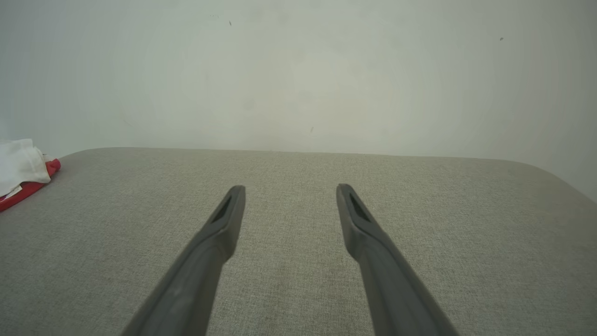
Operator: whats closer to the camera point 535,189 or point 348,213
Reply in plain English.
Robot: It's point 348,213.
Operator: Say the depth of point 434,218. Reply in plain English.
Robot: The camera is 25.8 cm from point 434,218.
Operator: please estimate depth for point 315,275
Reply in plain English.
Robot: 20.3 cm.
Operator: What is the distance between the camera and point 331,294? Reply in plain English.
Robot: 18.8 cm from the camera.
Operator: Please tell me the depth of point 450,172 as seen from the camera. Reply in plain English.
Robot: Looks like 35.2 cm.
